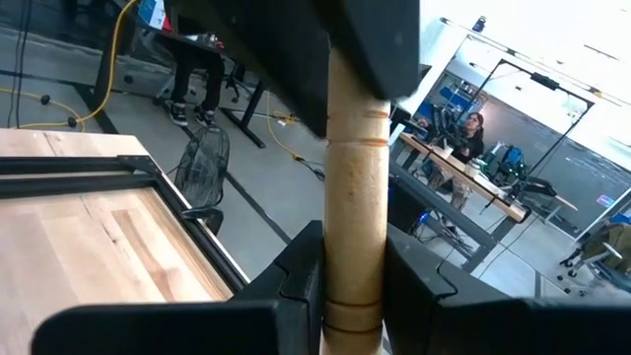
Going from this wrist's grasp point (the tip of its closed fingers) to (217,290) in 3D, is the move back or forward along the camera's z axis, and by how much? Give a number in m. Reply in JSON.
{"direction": "forward", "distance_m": 0.383}

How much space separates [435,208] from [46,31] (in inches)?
146.56

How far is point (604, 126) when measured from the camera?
12.174 ft

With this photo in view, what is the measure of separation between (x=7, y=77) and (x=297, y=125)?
296.3 cm

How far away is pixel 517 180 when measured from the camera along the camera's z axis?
316.8 cm

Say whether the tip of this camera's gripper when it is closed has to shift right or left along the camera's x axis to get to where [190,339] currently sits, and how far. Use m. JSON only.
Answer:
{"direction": "left", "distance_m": 0.025}

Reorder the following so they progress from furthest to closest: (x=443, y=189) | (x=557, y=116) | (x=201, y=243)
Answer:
(x=557, y=116) > (x=443, y=189) > (x=201, y=243)

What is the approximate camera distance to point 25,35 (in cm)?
248.5

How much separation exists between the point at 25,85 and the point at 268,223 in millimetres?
1867

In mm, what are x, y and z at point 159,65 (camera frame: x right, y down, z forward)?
(-1716, -1185, 3323)

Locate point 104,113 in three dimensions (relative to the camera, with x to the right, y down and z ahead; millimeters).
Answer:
(-1605, -475, 2320)

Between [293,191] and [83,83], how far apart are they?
1.88 m

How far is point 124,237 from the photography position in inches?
19.20

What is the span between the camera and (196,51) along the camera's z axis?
2.66 meters

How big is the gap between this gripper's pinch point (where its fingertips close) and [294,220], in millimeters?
2364

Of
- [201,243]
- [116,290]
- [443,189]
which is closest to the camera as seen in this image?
[116,290]

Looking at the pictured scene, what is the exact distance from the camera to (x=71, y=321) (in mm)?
34

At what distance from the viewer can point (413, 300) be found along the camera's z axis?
6.8cm

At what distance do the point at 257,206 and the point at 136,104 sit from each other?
4.728 ft

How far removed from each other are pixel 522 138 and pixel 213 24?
4468 millimetres

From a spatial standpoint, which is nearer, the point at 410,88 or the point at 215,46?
the point at 410,88

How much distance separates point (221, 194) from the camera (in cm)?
203.7

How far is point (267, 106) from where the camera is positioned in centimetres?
447.2

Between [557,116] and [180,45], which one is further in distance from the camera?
[557,116]

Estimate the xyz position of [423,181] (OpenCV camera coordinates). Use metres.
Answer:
(0.945, 0.030, 3.003)

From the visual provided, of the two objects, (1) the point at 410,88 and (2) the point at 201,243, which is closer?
(1) the point at 410,88

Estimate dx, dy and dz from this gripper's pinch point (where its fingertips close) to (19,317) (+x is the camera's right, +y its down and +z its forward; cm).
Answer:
(-33.4, 12.8, 22.8)
